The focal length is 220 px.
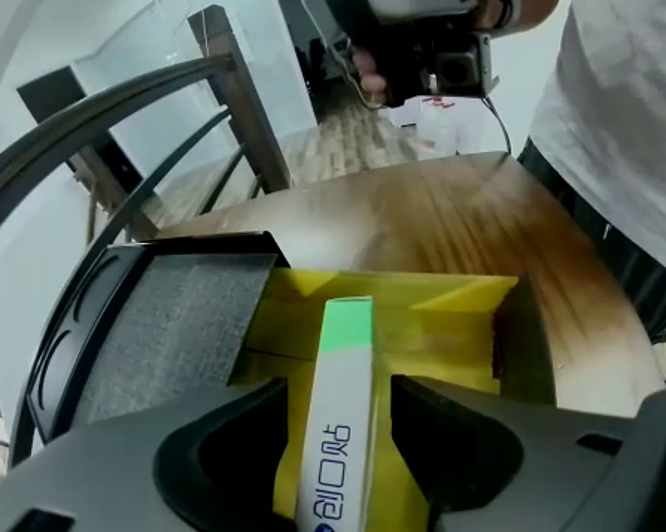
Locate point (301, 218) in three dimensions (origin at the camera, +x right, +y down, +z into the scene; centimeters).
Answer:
(-4.2, -6.4, 29.4)

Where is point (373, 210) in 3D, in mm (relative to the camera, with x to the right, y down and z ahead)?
(48, -67, 266)

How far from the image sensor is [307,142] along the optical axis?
275.7 centimetres

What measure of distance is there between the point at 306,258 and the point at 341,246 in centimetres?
4.2

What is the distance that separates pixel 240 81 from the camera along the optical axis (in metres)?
0.953

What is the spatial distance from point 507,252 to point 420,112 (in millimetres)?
1701

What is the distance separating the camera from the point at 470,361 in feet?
0.465

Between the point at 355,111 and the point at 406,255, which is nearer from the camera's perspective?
the point at 406,255

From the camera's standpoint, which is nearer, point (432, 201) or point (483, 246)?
point (483, 246)

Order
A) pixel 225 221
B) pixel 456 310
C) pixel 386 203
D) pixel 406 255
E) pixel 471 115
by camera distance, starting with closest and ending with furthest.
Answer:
pixel 456 310, pixel 406 255, pixel 386 203, pixel 225 221, pixel 471 115

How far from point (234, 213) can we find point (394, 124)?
9.073 ft

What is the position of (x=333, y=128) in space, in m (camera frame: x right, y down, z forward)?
(-0.005, -1.896, 2.843)

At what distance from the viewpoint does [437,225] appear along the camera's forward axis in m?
0.227

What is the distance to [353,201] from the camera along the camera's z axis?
285 millimetres

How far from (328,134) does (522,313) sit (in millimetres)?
3171

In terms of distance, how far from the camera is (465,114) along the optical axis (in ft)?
4.051

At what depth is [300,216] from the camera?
0.976ft

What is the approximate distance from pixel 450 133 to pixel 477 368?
174.2cm

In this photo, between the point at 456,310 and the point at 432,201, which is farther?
the point at 432,201

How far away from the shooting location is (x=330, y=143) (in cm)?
254.2

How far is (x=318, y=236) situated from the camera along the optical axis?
0.878 feet

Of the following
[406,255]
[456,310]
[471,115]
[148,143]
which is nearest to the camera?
[456,310]

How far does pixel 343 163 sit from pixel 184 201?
2.468 m
